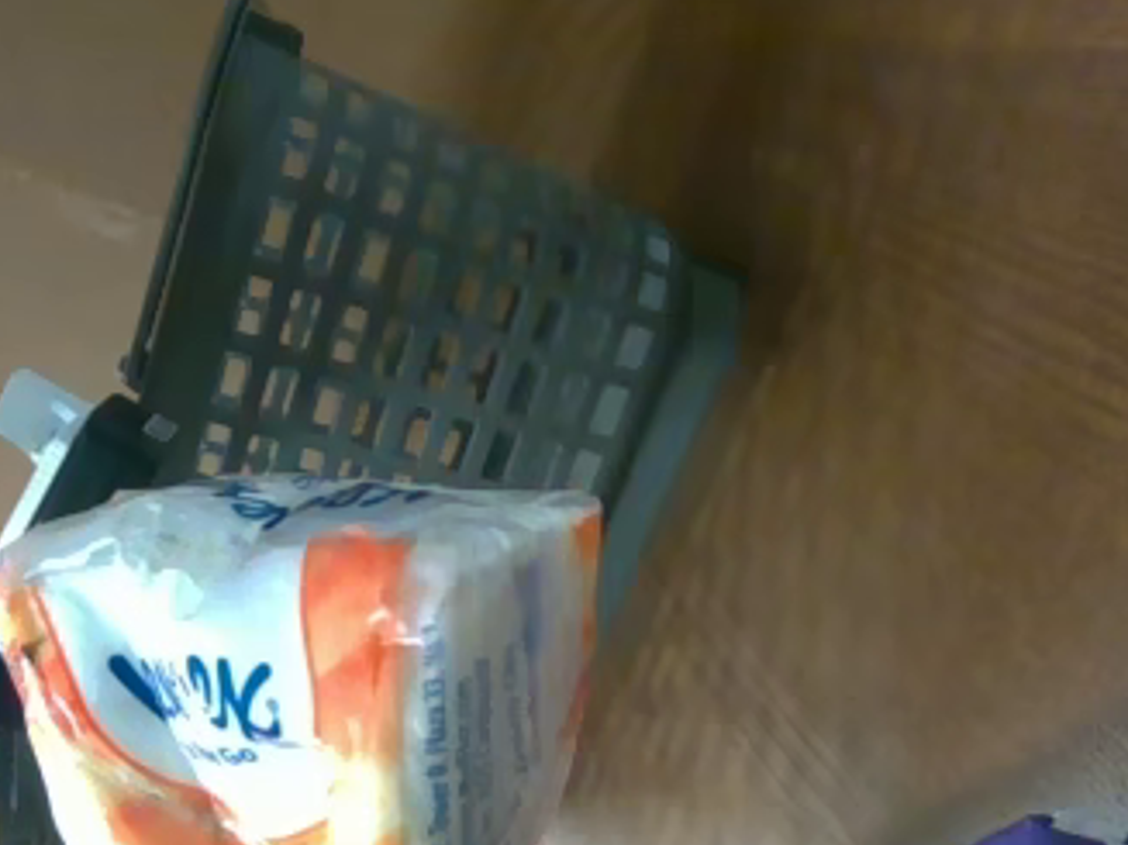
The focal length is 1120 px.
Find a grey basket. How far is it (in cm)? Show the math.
Position in the image: (429, 319)
Endpoints: (168, 225), (718, 383)
Apparent size = √((718 − 168)² + (383 − 225)²) = 572 px
True size ≈ 28.6 cm
Distance from the camera = focal length × true size ÷ apparent size = 1120 × 28.6 ÷ 572 = 56.0 cm
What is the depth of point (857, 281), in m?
0.475
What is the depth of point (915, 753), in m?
0.355
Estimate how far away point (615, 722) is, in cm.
59.1
